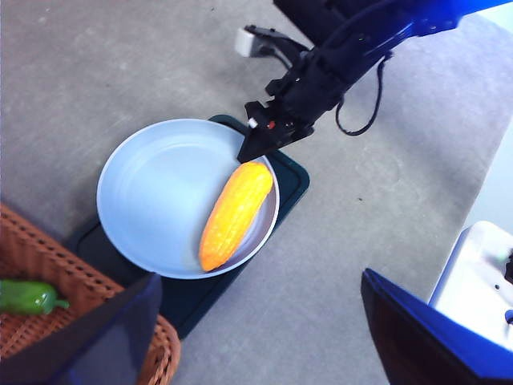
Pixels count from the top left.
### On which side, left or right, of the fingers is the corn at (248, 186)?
left

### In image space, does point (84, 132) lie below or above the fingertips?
above

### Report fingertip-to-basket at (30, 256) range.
31.7 cm

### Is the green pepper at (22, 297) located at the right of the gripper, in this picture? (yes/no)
no

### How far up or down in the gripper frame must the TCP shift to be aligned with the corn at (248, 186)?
down by 6.9 cm

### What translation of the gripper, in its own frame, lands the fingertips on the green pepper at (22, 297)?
left by 21.7 cm, down by 13.1 cm, forward by 16.9 cm

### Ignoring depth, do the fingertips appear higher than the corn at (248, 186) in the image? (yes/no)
no

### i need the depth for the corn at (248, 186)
42.0 cm

